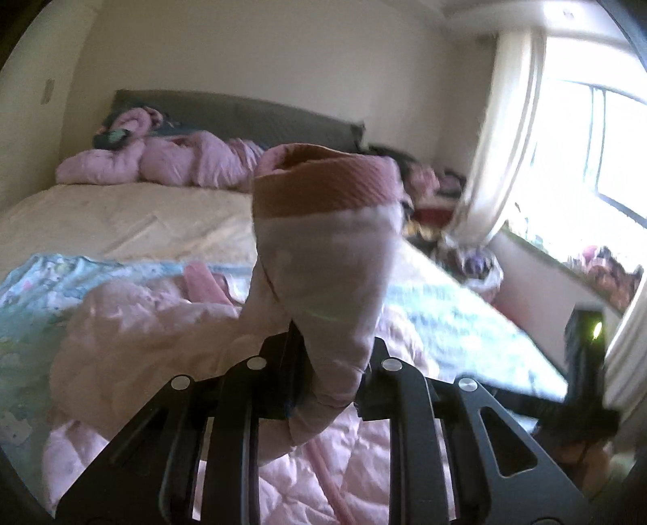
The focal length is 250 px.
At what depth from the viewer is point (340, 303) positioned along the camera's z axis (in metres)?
0.066

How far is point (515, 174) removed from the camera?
1331mm

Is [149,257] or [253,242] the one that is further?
[253,242]

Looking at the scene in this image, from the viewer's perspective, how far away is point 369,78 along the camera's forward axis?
188.6cm

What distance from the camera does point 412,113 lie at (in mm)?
2163

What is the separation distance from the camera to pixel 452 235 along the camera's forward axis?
172.4 centimetres

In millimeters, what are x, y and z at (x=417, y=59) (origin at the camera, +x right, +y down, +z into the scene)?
(987, -2080, 1851)

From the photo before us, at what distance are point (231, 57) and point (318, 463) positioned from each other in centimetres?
236.7

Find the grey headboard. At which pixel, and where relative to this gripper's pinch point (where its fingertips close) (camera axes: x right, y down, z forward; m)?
(242,117), offset (-0.605, -1.088, 1.465)

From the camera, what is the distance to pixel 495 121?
54.57 inches

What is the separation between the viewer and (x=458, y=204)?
1.757 m

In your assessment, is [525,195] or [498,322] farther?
[525,195]

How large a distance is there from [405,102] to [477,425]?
2.739 meters

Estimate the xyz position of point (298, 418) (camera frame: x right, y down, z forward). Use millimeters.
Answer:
(-9, 62, 81)

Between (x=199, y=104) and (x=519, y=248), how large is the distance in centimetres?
263.8

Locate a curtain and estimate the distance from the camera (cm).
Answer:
(497, 141), 140.1 cm

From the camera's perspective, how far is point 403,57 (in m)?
1.830

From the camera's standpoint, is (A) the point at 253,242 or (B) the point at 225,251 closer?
(B) the point at 225,251

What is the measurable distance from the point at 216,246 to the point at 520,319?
1924 mm
